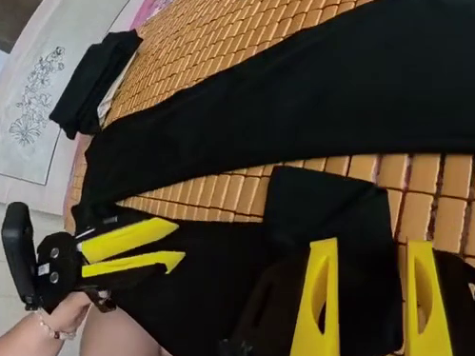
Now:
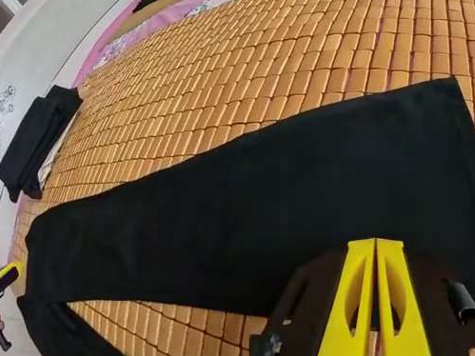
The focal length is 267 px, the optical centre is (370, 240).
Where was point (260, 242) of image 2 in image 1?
[370, 81]
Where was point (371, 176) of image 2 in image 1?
out of view
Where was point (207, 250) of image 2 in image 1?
[307, 100]
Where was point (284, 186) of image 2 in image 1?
[392, 36]
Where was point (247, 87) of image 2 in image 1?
out of view
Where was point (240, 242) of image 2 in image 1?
[347, 85]
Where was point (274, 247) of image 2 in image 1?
[387, 83]
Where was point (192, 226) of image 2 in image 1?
[288, 84]
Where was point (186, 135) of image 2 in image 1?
[272, 25]
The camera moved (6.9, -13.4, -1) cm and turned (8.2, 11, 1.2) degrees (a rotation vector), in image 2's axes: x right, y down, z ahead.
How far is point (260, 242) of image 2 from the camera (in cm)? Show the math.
In image 1: (370, 81)
Lens distortion: too large to triangulate
Estimated depth ≈ 28.7 cm
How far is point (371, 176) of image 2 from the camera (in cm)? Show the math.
In image 1: out of view, so can't triangulate
Estimated depth ≈ 28.8 cm
